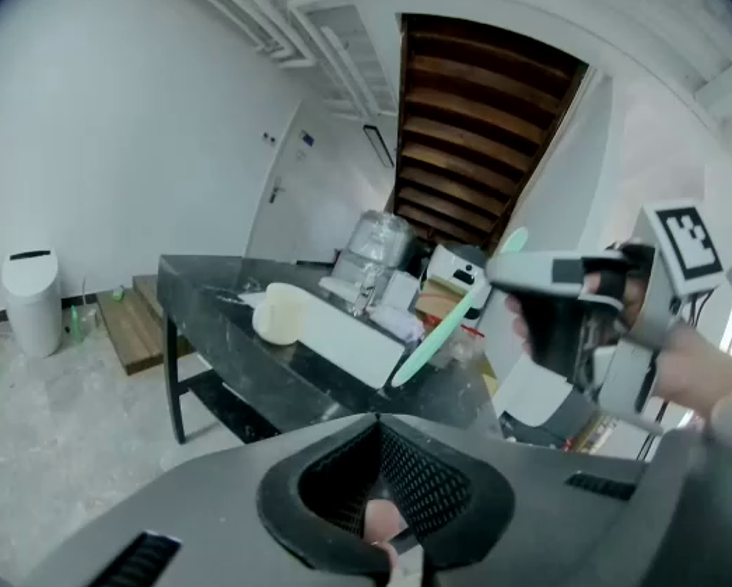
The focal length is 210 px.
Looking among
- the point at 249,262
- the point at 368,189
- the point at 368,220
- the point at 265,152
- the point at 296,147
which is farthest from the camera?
the point at 368,189

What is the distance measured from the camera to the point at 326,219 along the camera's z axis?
3933 mm

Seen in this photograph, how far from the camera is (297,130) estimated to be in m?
2.39

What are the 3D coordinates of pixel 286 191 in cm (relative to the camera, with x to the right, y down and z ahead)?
(-111.9, -144.5, 277.3)

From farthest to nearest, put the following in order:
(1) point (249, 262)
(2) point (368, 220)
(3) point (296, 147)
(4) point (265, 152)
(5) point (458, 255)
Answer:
1. (3) point (296, 147)
2. (4) point (265, 152)
3. (2) point (368, 220)
4. (5) point (458, 255)
5. (1) point (249, 262)

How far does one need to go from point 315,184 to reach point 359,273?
7.224 ft

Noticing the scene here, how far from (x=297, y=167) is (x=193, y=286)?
9.650 feet

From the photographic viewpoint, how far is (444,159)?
1.96 m

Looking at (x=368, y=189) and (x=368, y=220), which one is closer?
(x=368, y=220)

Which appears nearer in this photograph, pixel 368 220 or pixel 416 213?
pixel 368 220

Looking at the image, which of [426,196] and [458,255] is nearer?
[458,255]

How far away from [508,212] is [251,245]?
3.18 metres

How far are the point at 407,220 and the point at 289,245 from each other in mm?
1903

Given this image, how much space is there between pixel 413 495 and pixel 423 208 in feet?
9.88

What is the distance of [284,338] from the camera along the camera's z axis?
1.254 ft

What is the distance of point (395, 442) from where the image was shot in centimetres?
8.1

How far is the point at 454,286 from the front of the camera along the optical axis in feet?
4.58

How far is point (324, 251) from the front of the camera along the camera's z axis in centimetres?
433.7

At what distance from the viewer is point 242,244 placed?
252.6 cm

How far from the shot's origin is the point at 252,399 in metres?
0.37

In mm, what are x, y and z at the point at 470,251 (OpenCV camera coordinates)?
(837, -350, 1580)

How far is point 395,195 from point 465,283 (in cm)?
170.1

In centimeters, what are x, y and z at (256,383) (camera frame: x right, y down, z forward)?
(-21.4, 17.0, 36.5)
